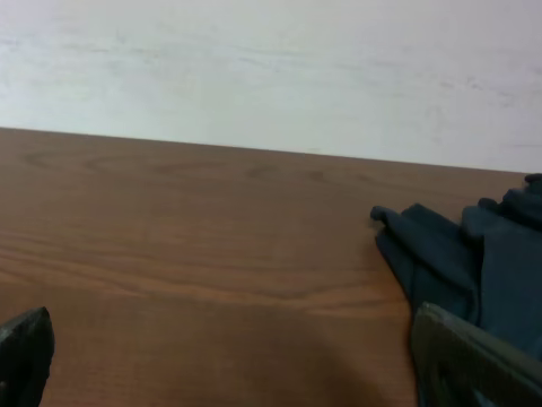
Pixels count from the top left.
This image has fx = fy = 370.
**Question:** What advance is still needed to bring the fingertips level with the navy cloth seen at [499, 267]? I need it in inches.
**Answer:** 7.5

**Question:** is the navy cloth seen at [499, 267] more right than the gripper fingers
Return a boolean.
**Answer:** true

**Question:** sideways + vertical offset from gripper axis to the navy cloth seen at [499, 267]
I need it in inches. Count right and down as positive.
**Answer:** [9.1, 4.3]

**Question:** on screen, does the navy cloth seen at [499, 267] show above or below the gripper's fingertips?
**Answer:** above

